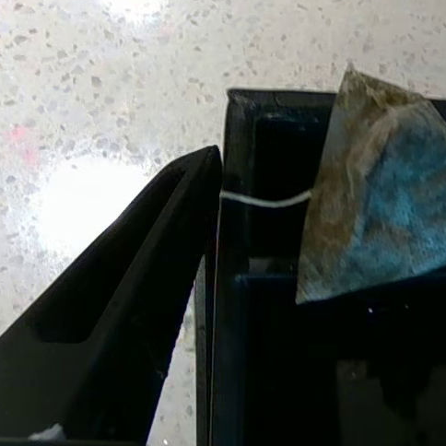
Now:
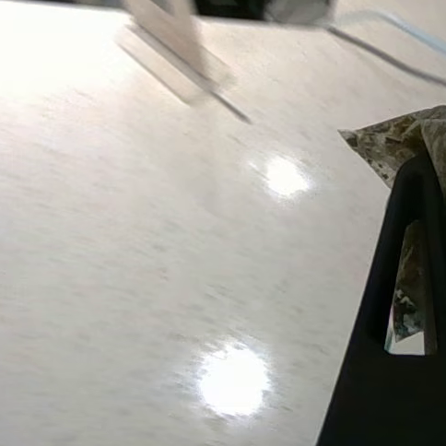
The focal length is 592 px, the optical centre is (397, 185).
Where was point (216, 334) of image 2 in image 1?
out of view
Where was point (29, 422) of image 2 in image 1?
out of view
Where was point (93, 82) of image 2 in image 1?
out of view
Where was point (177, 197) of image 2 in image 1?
out of view
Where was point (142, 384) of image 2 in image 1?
out of view
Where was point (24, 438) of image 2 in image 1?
out of view
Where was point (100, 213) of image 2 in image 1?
out of view
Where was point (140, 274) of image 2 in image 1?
out of view
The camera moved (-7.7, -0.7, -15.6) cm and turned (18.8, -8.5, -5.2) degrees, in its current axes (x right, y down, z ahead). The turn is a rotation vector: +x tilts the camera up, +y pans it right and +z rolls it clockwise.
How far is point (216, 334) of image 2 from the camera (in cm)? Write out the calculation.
In image 1: out of view, so can't triangulate
Depth by eye: about 34.4 cm
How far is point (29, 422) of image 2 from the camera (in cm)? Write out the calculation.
In image 1: out of view, so can't triangulate
Depth by eye: about 31.2 cm
